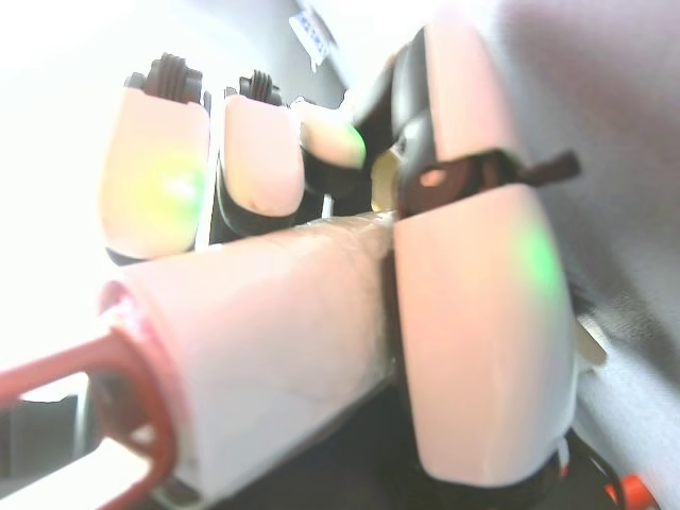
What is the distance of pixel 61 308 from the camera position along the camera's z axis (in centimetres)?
53.3

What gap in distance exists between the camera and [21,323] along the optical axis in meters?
0.517

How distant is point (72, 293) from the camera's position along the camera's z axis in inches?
20.75
